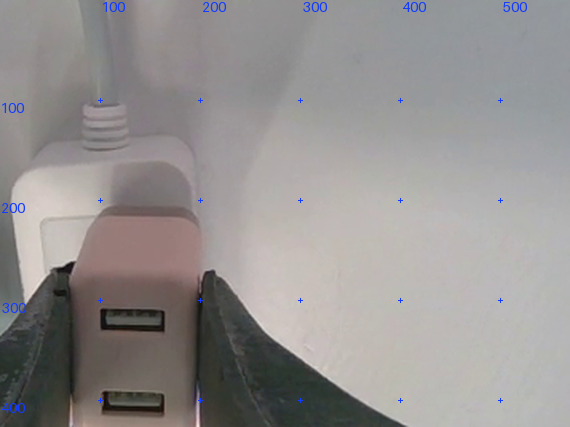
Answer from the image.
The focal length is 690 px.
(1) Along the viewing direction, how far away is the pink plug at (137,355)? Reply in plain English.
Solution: Its depth is about 12.9 cm.
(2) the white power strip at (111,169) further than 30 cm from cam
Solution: no
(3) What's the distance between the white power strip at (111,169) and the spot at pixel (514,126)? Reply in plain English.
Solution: Somewhere around 11.4 cm.
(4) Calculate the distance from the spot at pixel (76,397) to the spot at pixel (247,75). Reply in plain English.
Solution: Looks like 10.1 cm.
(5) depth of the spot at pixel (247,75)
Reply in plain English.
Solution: Somewhere near 19.1 cm.
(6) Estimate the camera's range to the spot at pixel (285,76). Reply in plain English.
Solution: 19.2 cm from the camera.
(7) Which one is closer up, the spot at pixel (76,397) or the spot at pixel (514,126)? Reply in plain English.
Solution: I'd say the spot at pixel (76,397).
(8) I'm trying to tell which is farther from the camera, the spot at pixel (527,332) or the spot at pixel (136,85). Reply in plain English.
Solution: The spot at pixel (527,332) sits farther back.
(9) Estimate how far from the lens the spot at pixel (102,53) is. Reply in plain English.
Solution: Somewhere near 17.9 cm.
